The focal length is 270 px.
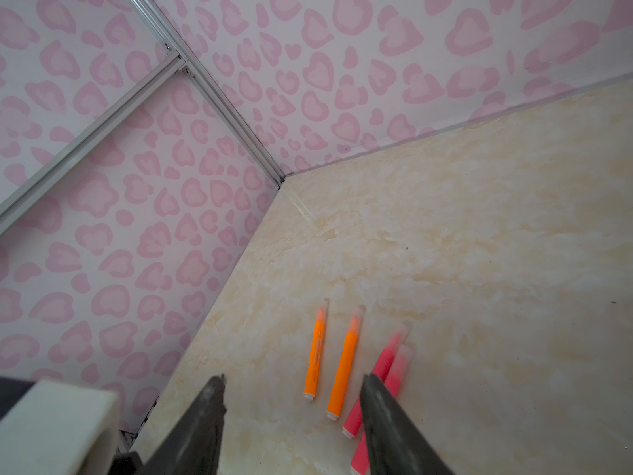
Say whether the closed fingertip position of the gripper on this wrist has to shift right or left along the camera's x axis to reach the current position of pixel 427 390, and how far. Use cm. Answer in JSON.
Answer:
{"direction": "right", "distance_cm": 12.5}

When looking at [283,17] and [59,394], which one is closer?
[59,394]

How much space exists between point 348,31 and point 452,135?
10.19 inches

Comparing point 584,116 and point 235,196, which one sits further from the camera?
point 235,196

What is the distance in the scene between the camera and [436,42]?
461 mm

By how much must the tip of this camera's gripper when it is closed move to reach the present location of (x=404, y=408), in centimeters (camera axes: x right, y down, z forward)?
(10.2, 11.8, 19.7)

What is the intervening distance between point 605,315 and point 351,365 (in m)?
0.243

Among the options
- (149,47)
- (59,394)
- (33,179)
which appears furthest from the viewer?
(149,47)

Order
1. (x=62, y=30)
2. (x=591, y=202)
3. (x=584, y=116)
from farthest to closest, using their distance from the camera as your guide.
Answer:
(x=62, y=30) → (x=584, y=116) → (x=591, y=202)

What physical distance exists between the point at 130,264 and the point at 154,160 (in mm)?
234

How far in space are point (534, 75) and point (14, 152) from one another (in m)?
0.883

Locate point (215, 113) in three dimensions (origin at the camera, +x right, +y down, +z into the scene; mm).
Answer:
(-285, -325, 722)

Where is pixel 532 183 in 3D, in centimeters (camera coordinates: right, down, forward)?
(27.3, -6.4, 36.9)

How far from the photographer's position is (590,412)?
8.98 inches

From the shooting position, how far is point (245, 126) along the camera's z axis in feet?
2.490

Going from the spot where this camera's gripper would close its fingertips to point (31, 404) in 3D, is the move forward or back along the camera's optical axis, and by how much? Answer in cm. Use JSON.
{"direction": "back", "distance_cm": 3.7}

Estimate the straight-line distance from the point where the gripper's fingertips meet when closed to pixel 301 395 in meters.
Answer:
0.306

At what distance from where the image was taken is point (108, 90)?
53.2cm

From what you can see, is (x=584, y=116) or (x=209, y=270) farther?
(x=209, y=270)

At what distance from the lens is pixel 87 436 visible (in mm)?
57

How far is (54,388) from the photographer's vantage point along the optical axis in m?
0.062

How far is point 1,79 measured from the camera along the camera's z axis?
0.415 meters

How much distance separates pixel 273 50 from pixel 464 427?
66.4 centimetres

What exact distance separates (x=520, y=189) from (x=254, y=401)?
18.08 inches

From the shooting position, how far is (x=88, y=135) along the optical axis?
1.560ft

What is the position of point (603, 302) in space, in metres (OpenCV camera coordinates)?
(0.255, 0.054, 0.264)

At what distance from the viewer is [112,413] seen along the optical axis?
67mm
